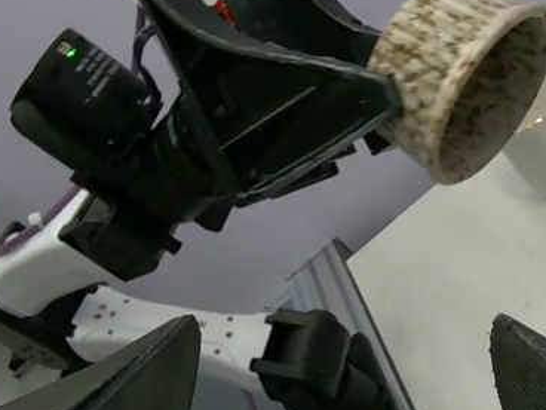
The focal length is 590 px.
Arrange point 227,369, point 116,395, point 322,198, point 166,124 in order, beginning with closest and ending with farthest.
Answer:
1. point 116,395
2. point 166,124
3. point 227,369
4. point 322,198

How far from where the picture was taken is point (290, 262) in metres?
0.837

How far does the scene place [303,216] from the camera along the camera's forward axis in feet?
2.648

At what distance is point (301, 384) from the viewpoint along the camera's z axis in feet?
1.611

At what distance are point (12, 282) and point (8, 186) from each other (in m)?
0.308

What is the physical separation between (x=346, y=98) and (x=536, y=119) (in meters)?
0.432

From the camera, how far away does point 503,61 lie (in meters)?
0.226

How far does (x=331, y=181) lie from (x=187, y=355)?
25.75 inches

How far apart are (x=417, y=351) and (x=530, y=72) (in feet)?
1.420

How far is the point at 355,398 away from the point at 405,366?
0.284ft

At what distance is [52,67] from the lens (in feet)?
1.012

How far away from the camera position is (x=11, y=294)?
47.2 cm

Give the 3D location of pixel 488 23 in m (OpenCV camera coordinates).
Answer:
(0.068, -0.057, 0.180)

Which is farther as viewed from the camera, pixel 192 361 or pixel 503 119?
pixel 503 119

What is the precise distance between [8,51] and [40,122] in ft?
1.346

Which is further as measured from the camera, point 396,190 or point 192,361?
point 396,190

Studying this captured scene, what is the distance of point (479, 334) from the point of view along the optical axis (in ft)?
1.806

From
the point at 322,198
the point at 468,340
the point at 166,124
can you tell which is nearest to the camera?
the point at 166,124

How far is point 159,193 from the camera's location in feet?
1.118

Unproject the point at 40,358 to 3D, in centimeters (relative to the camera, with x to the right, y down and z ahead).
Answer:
(-20.1, 13.4, 52.6)

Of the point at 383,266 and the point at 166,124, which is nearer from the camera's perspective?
the point at 166,124

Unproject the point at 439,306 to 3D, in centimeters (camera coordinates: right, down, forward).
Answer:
(18.2, 11.1, 61.6)

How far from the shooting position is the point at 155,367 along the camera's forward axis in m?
0.124
